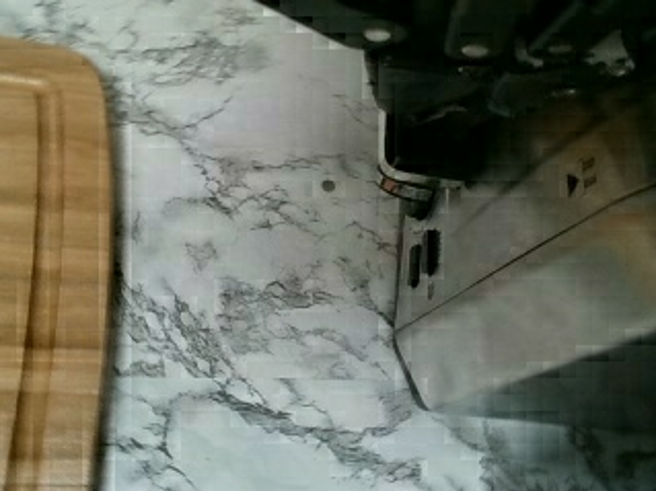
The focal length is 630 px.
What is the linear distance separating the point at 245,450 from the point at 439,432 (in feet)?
0.256

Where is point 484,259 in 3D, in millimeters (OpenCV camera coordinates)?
(43, 4, 175)

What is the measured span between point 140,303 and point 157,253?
0.021 m

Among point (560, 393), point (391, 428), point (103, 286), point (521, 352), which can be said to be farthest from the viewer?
point (391, 428)

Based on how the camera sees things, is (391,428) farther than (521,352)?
Yes

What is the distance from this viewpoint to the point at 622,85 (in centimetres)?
13.0

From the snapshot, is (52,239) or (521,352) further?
(52,239)

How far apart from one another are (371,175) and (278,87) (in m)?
0.060

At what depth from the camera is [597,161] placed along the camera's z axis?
0.434 ft

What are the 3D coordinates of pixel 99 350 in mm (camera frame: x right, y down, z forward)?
(-80, 37, 225)

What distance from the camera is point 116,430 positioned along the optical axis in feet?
0.767

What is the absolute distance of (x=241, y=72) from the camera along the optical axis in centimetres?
29.5

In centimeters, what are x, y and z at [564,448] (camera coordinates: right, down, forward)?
(9.9, 8.5, 26.6)

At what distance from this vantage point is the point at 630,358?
0.490 ft

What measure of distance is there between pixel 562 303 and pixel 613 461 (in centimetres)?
16.1

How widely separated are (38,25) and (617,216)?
0.848 ft

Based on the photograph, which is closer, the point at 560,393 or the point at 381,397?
the point at 560,393

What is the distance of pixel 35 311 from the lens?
226 mm

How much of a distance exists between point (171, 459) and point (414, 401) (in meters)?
0.097

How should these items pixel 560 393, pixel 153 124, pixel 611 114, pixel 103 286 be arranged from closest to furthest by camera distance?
pixel 611 114, pixel 560 393, pixel 103 286, pixel 153 124

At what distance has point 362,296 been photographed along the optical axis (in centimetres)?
27.2

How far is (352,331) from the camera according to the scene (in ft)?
0.871

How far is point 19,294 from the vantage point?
8.86 inches
